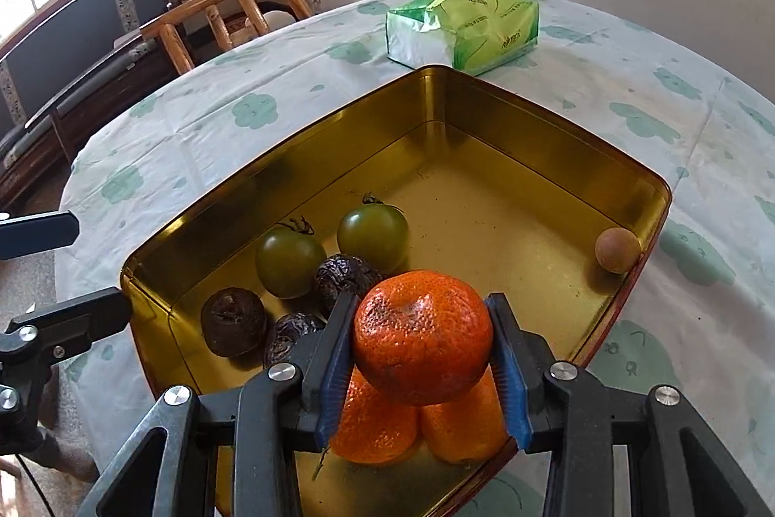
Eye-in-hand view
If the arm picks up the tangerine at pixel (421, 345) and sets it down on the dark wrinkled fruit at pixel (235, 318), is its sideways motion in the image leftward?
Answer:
Yes
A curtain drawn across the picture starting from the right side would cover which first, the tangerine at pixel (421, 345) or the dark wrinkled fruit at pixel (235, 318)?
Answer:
The tangerine
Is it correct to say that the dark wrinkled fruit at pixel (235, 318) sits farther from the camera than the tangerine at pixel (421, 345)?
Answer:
Yes
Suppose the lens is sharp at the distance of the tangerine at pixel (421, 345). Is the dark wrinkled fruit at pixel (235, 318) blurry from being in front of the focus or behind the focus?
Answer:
Behind the focus
